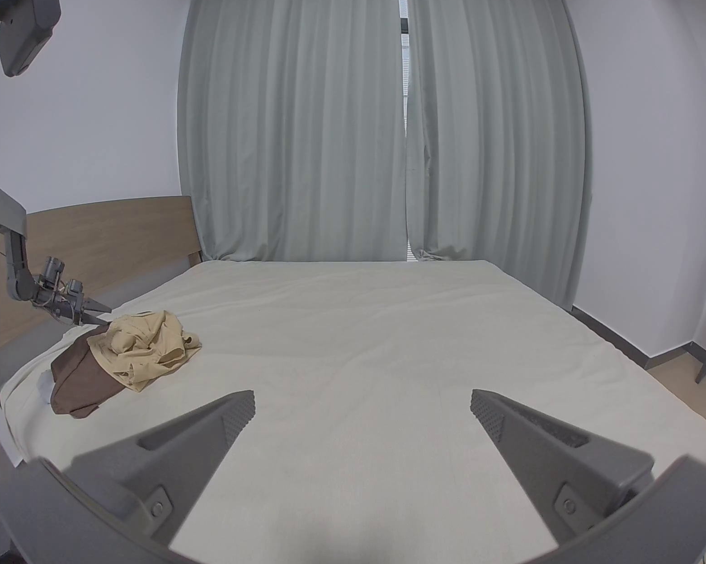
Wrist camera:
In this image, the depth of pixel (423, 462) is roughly 12 in.
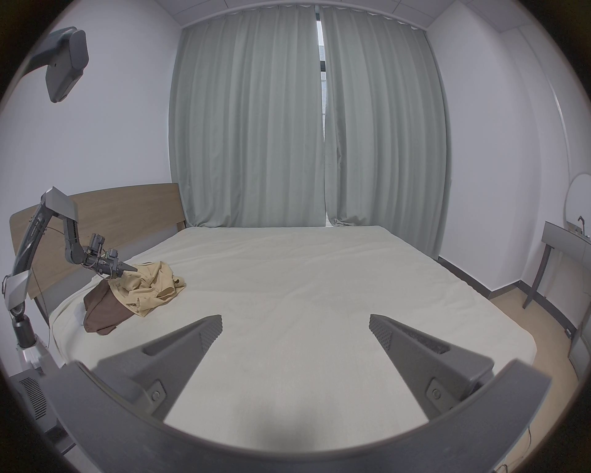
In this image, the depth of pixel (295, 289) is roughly 23 in.
